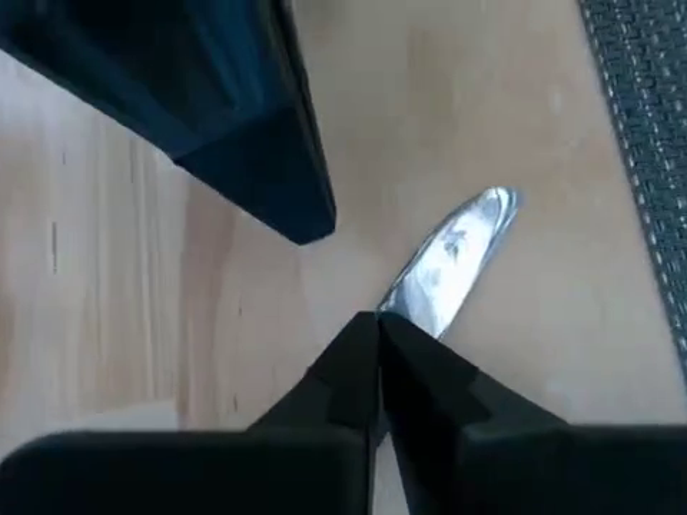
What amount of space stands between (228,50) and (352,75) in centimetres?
6.0

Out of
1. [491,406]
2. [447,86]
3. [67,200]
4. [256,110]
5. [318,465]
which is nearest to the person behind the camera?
[318,465]

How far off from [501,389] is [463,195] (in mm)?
66

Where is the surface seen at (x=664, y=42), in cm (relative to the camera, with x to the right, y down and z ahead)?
(8.4, -5.6, 12.1)

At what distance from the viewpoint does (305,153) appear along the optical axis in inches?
4.08

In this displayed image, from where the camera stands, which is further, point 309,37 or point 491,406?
point 309,37

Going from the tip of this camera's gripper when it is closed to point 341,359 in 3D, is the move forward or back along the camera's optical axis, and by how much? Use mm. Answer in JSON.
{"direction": "back", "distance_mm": 30}

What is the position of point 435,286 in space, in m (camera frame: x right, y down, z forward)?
(0.023, 0.007, 0.118)

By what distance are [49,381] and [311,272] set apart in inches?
3.42

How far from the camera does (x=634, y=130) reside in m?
0.117

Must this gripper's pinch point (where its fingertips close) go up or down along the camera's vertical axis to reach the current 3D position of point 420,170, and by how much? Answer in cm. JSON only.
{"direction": "up", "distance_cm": 4.2}

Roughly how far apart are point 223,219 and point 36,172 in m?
0.076

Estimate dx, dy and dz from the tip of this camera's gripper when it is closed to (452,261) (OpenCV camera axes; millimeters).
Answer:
(19, -18, 10)

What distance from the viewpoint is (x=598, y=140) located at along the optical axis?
119 mm

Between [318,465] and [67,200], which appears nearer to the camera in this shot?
[318,465]

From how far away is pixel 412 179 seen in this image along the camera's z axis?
0.419 feet

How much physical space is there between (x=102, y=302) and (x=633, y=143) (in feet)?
0.505

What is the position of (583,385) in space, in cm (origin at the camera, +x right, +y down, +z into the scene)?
(5.5, 2.9, 10.6)

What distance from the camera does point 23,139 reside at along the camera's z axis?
0.537 feet

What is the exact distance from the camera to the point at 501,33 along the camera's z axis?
13.3cm

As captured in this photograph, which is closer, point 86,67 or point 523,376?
point 86,67

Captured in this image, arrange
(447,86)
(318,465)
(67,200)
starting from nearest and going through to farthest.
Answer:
(318,465), (447,86), (67,200)

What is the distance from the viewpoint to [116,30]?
80 millimetres

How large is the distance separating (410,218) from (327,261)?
0.025m

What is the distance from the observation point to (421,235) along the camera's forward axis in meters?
0.123

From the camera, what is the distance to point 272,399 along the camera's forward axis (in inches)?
4.78

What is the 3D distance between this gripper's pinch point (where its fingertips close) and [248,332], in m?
0.039
